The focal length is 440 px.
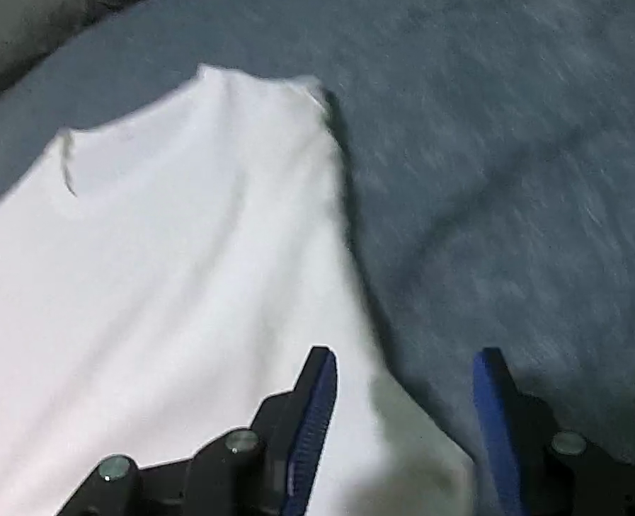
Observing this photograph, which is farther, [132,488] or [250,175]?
[250,175]

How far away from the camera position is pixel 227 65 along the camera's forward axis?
1.127ft

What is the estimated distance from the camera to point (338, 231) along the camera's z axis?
195mm

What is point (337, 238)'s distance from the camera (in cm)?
19.1

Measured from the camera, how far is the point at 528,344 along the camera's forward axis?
0.146 metres

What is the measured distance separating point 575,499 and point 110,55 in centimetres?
63.4

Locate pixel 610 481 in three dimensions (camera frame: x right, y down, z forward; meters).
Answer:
(0.050, 0.041, 0.057)

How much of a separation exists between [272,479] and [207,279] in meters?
0.141

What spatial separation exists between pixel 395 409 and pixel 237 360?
0.219ft

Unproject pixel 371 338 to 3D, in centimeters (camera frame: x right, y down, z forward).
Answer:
(2.0, 3.1, 16.3)

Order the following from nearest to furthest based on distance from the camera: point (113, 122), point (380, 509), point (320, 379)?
point (320, 379)
point (380, 509)
point (113, 122)

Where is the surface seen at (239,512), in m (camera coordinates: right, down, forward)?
(-0.016, 0.045, 0.067)

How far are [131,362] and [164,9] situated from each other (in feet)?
1.725

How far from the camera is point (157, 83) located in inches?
14.82

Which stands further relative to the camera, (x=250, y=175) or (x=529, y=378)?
(x=250, y=175)

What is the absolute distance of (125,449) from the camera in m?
0.177

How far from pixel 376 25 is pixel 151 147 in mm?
194

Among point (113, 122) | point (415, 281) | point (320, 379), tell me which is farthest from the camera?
point (113, 122)

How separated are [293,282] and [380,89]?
14.4 cm

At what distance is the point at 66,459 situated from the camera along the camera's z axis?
186mm

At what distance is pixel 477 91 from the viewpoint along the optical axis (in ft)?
0.740

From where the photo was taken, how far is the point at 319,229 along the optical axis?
195mm

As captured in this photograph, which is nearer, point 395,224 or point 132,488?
point 132,488
